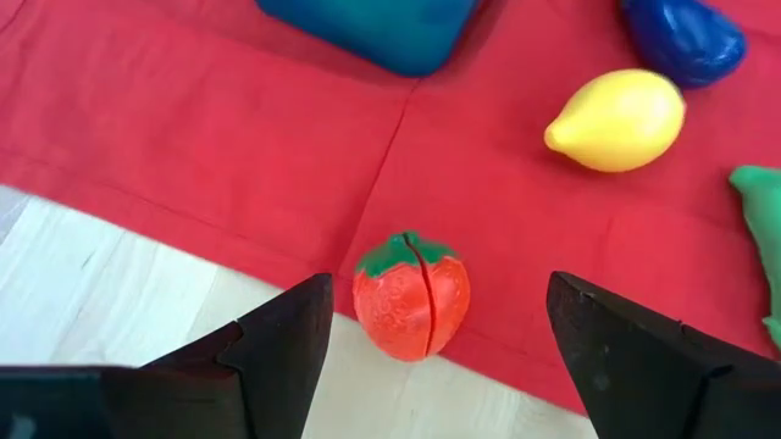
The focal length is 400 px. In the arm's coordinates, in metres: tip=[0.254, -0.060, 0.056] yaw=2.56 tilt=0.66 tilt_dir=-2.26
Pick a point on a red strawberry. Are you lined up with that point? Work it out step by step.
Red strawberry: pixel (410, 294)
Going straight down, the gripper lands at: (421, 300)
Offset right in the picture: about -0.003 m
Offset up in the picture: about 0.001 m
Picture right, in the arm's axes = (cos(yaw), sin(yaw)) = (cos(2.56), sin(2.56)) = (-0.836, 0.549)
Picture up, in the arm's axes = (-sin(yaw), cos(yaw)) = (-0.549, -0.836)
Move = offset right * picture right + offset up * picture up = -0.003 * (-0.836, 0.549) + 0.001 * (-0.549, -0.836) = (0.002, -0.002) m
New position = tip + move = (0.254, -0.060) + (0.002, -0.002) = (0.256, -0.062) m
Distance to move = sqrt(0.002^2 + (-0.002)^2) = 0.003 m
Lined up (within 0.02 m)? 0.003 < 0.02, so yes
